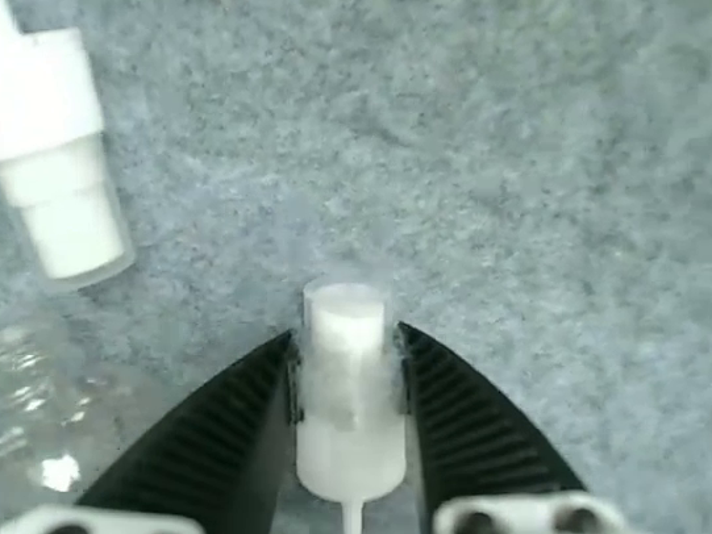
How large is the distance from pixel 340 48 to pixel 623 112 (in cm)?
5.6

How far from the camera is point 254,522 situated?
9.2cm

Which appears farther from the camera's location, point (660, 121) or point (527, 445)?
point (660, 121)

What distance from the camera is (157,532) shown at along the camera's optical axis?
0.241 feet

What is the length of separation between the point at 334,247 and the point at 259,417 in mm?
38

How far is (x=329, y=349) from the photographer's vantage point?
0.109 m

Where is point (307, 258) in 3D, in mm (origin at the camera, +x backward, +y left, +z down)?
(-123, 10, -2)

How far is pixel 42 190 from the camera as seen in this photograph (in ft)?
0.317

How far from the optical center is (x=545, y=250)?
0.127 meters

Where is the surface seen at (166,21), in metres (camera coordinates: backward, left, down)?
(-0.105, 0.034, -0.044)

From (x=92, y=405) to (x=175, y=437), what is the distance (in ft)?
0.153

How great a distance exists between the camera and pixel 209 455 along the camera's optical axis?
0.092 metres

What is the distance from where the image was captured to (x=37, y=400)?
12.9cm

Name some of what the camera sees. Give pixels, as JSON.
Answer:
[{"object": "uncapped clear bottle", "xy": [15, 392]}]

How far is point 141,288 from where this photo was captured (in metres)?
0.122

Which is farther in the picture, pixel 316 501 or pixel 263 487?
pixel 316 501

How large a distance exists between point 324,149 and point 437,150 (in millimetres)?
22

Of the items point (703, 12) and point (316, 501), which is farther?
point (316, 501)
